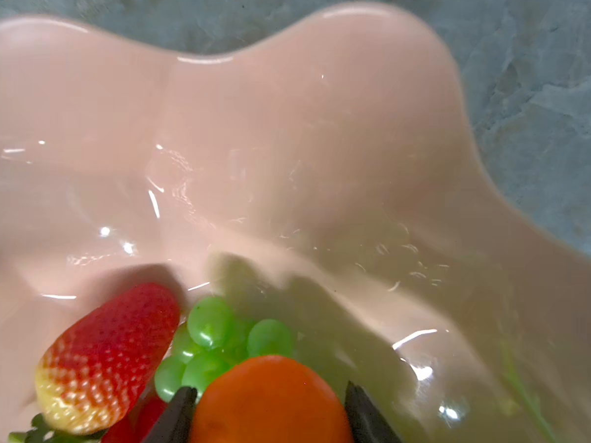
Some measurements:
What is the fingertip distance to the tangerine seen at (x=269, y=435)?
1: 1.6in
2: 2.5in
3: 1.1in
3
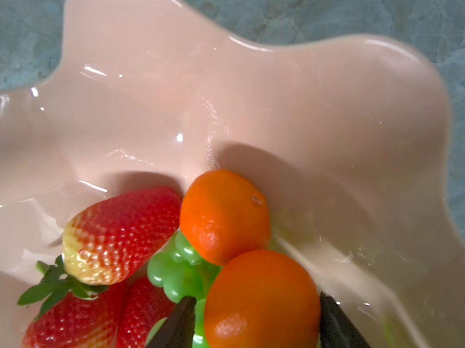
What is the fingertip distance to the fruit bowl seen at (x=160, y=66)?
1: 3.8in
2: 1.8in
1
